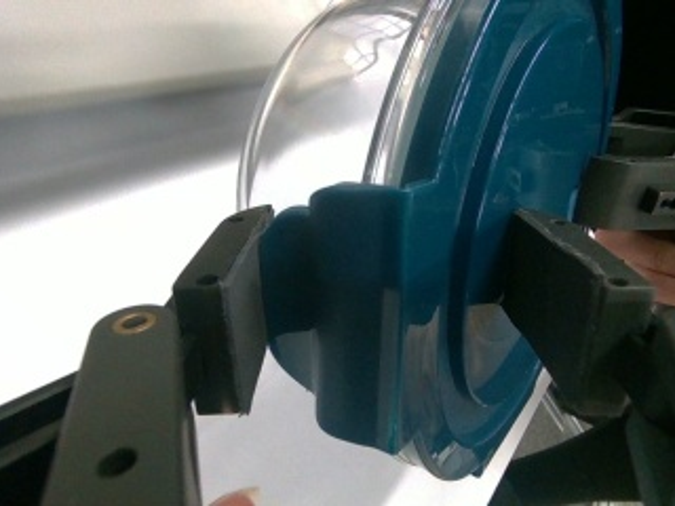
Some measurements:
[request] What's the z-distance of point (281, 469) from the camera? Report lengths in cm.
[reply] Approximately 20.6 cm.
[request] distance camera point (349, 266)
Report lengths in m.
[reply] Somewhere near 0.086 m.
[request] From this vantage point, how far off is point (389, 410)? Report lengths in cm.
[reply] 9.0 cm, roughly.
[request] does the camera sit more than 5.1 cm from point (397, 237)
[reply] yep
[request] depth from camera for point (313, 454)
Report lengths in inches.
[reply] 8.6 in.
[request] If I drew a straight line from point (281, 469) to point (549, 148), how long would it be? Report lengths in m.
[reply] About 0.172 m, straight-line.
